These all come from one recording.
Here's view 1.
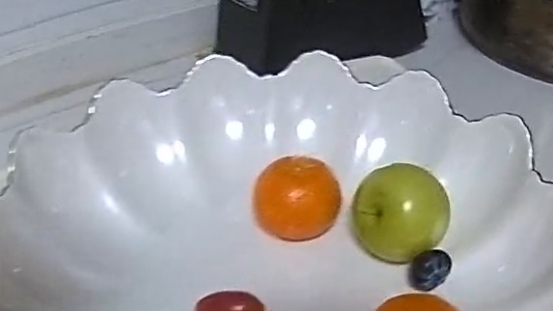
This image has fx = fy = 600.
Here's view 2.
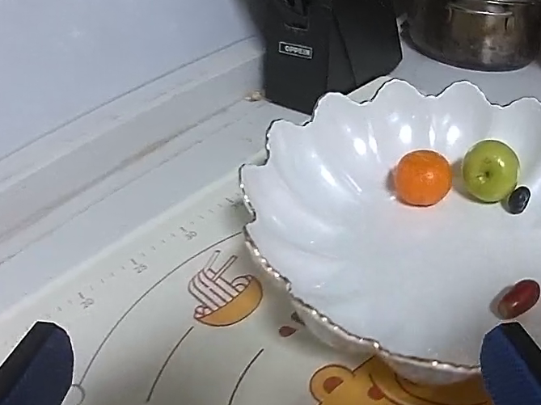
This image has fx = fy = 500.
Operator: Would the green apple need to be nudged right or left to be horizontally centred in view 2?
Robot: left
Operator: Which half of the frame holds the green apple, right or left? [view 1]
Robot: right
